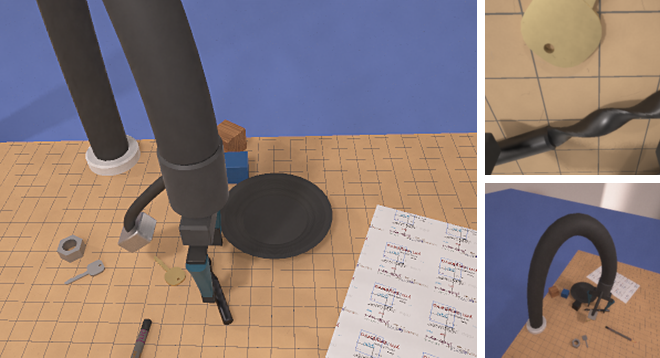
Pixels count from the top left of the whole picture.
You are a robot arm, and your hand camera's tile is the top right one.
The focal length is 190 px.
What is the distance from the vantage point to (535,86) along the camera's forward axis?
8.9 cm

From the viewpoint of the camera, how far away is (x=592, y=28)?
6.6 cm

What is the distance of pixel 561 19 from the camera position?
6.6cm

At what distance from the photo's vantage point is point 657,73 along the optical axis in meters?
0.079

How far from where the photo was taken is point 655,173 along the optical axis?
0.128 m

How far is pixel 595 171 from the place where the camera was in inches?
5.13
